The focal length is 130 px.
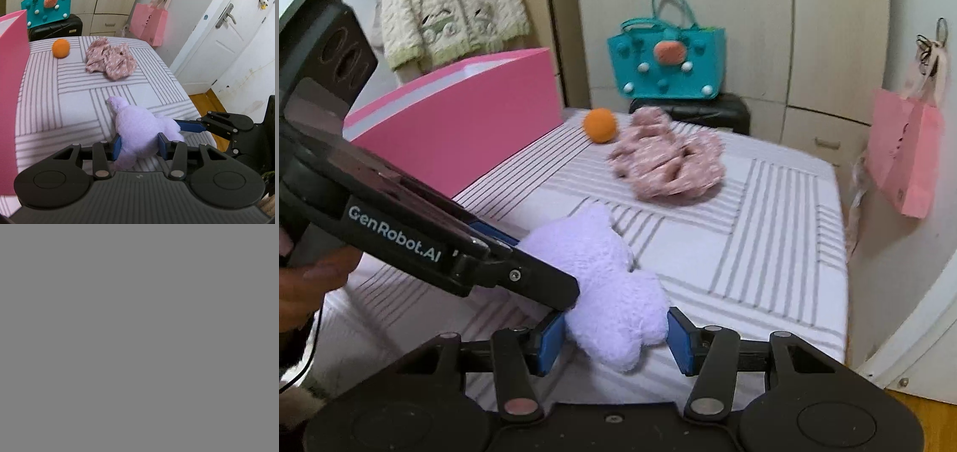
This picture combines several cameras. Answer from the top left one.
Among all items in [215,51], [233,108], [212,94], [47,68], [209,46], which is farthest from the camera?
[212,94]

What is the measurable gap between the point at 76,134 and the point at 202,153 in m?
0.153

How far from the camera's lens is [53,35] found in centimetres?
54.6

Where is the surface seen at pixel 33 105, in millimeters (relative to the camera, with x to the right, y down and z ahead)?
(-164, -1, 151)

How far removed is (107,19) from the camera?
2.935ft

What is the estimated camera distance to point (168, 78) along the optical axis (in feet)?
1.020

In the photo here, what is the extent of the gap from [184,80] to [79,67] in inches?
39.16

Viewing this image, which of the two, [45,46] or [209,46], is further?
[209,46]

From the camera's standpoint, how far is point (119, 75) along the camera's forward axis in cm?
22.2

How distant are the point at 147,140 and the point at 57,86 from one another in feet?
0.568

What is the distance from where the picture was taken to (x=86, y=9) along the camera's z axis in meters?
0.703

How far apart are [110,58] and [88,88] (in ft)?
0.216

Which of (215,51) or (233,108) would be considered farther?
(233,108)

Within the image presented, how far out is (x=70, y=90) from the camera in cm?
19.2

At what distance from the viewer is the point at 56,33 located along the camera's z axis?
0.547 meters

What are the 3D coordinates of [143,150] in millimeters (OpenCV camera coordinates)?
(5, 50, 138)

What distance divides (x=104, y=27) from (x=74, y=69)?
974mm

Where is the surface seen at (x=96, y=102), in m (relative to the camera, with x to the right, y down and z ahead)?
(-0.067, -0.007, 0.200)

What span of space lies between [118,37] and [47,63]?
22.5cm

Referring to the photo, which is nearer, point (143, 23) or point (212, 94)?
point (143, 23)

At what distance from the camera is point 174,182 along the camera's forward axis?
0.053m

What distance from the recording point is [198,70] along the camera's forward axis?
995mm

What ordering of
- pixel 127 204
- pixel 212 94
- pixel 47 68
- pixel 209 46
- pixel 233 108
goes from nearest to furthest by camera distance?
pixel 127 204 < pixel 47 68 < pixel 209 46 < pixel 233 108 < pixel 212 94
